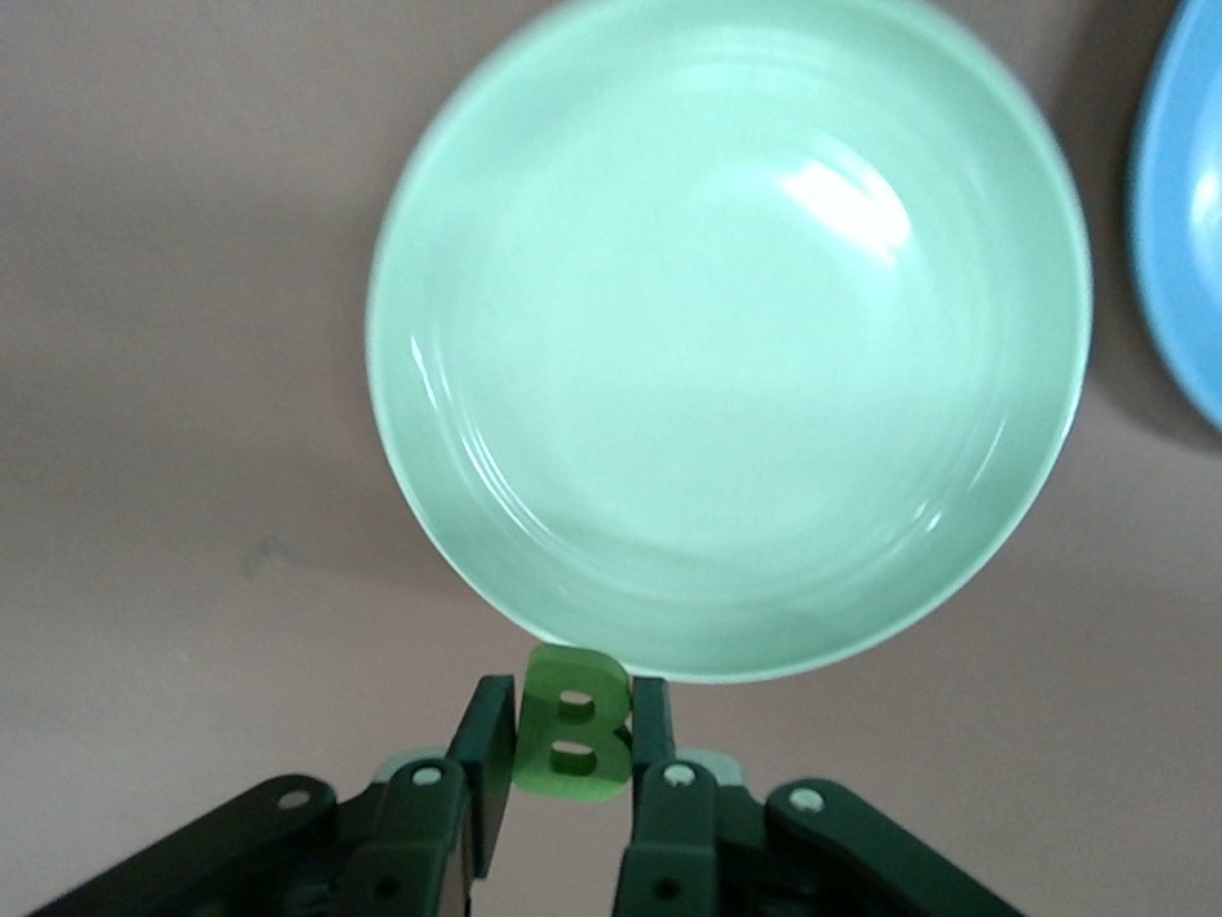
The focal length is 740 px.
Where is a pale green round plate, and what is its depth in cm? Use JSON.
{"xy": [732, 291], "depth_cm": 22.0}
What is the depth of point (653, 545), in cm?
24.6
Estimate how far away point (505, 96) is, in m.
0.18
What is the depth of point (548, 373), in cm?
22.8
